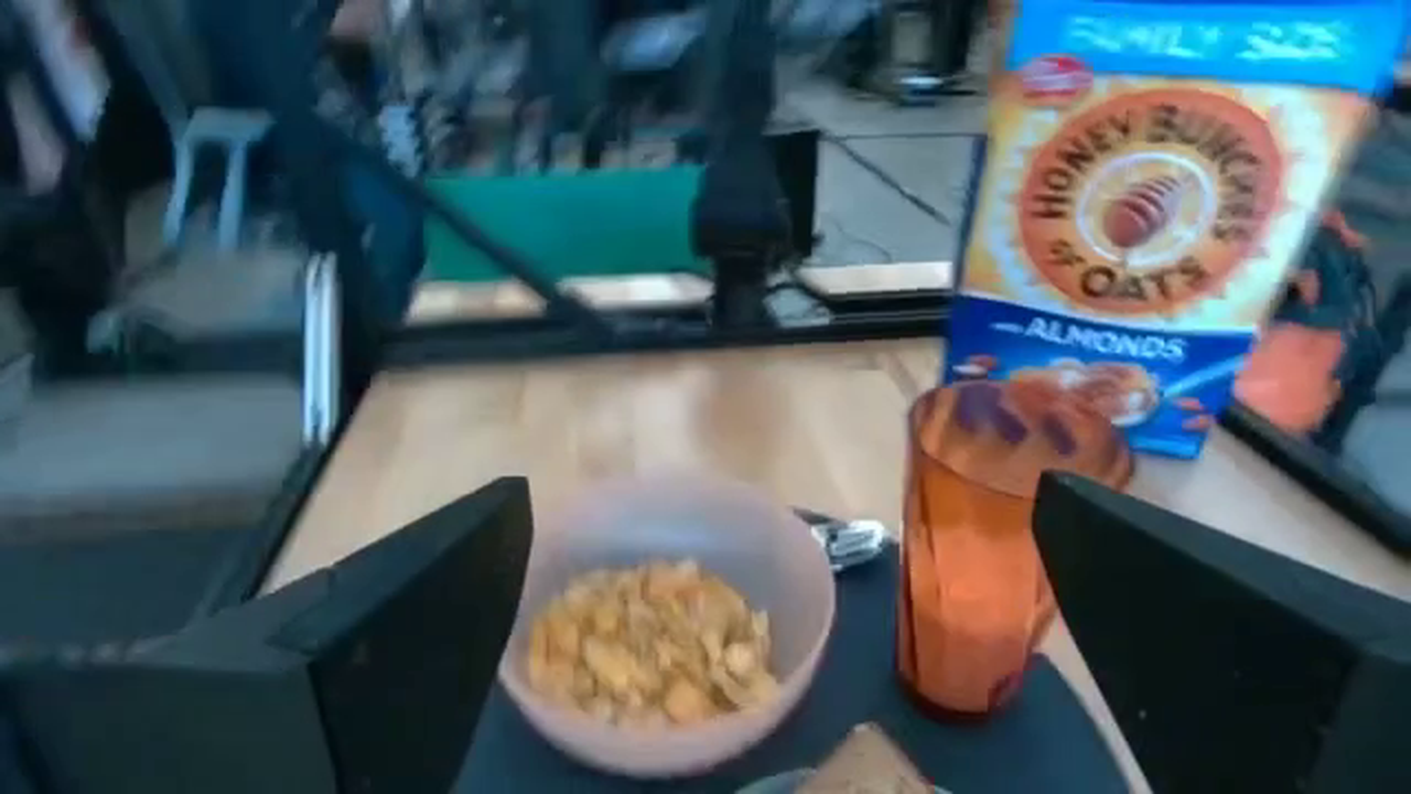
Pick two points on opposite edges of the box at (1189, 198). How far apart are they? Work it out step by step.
Physical span: about 20.1 cm
Endpoints: (990, 132), (1304, 237)
Span in the image = sqrt((1304 - 990)^2 + (237 - 132)^2) = 331 px
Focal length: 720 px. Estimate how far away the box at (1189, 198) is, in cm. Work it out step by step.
Depth = focal length * physical span / span in the image = 720 * 20.1 / 331 = 43.7 cm
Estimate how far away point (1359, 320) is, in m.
1.77
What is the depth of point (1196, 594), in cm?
7.6
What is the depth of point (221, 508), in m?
0.50
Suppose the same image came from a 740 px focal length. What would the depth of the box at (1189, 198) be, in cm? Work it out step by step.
Depth = focal length * physical span / span in the image = 740 * 20.1 / 331 = 44.9 cm
